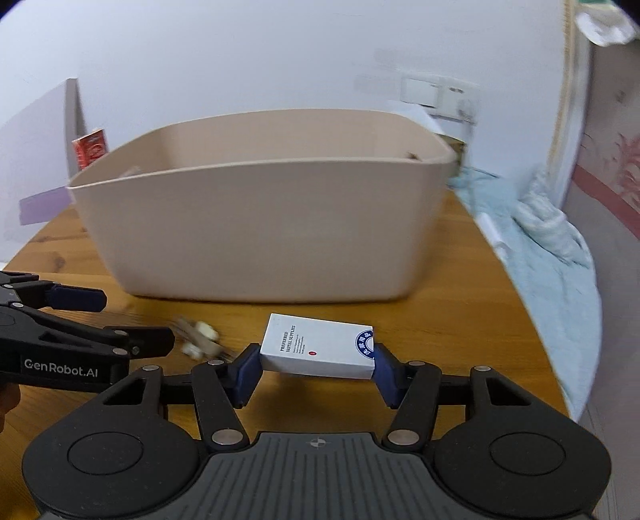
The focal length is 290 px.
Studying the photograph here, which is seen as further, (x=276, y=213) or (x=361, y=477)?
(x=276, y=213)

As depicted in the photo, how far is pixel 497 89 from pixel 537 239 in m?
0.326

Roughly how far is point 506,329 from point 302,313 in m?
0.167

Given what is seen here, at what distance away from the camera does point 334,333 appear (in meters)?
0.143

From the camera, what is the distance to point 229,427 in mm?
61

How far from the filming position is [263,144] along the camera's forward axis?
1.058 feet

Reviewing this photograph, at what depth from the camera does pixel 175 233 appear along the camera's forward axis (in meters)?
0.177

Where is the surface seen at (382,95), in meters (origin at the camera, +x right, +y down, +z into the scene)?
(0.127, -0.366, 0.495)

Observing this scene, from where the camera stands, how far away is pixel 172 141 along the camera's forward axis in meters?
0.308

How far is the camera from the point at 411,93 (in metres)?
0.478

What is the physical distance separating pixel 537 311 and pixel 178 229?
44.7 cm

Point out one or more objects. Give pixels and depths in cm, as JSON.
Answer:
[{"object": "small white box", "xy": [315, 346], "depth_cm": 13.6}, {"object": "wooden worktop", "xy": [459, 320], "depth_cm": 21.6}, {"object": "beige bin", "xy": [260, 224], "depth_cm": 17.2}]

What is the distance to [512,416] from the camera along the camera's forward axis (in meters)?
0.057

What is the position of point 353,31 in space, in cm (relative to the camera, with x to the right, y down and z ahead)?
(6.7, -47.0, 41.2)

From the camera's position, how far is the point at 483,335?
0.203 meters

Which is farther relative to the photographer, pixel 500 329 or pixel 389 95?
pixel 389 95

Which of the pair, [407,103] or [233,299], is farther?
[407,103]
